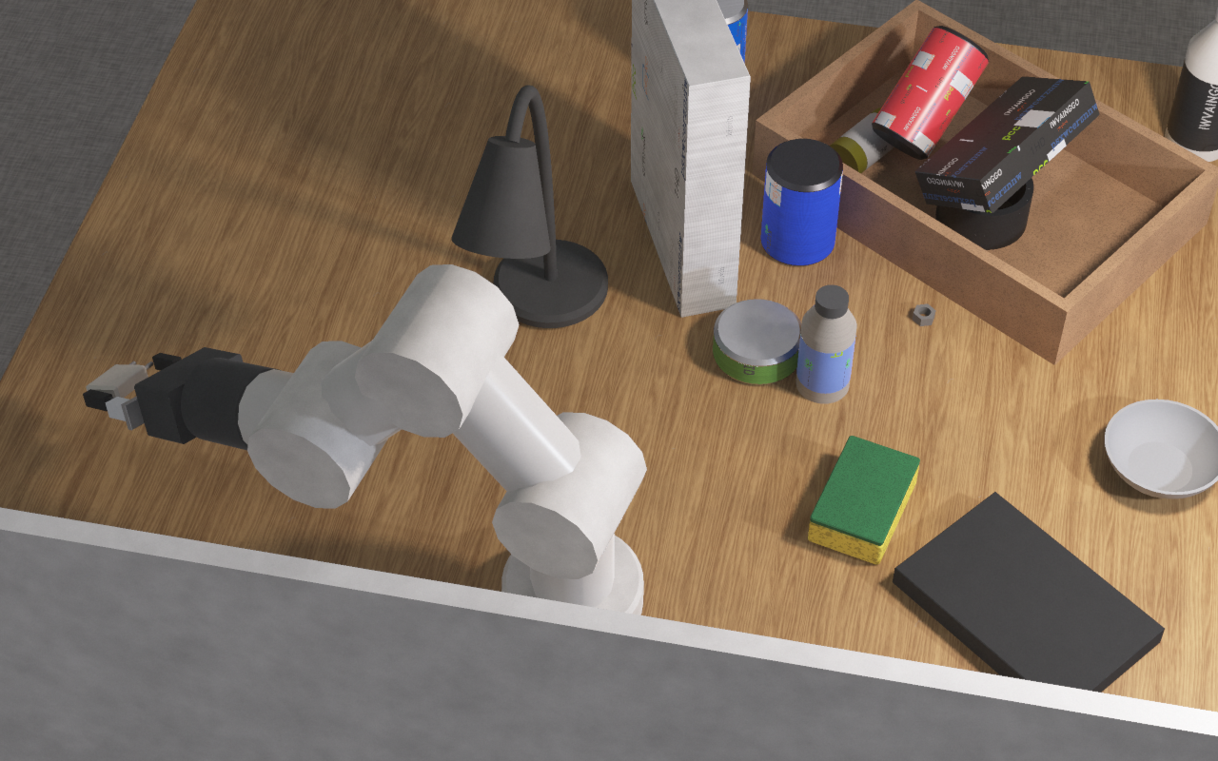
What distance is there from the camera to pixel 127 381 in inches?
73.16

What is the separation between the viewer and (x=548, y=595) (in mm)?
1777

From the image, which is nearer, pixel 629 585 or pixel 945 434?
pixel 629 585

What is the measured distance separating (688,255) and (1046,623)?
48.0 cm

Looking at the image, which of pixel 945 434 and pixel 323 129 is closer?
pixel 945 434

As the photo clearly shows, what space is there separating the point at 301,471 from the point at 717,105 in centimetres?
49.3

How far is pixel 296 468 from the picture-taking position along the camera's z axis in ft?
5.516

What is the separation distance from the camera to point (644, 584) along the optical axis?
1.848 metres

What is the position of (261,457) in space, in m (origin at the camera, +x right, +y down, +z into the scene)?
(-0.278, 0.061, 1.691)

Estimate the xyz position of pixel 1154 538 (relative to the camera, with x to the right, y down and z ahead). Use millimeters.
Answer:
(484, 140, 1879)

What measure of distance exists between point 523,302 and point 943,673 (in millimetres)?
655

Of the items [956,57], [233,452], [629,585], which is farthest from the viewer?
[956,57]

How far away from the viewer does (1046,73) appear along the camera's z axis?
2.170m

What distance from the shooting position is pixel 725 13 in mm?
2161

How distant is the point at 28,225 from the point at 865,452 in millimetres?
1844

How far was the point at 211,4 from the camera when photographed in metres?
2.363

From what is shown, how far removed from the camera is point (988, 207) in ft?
6.625
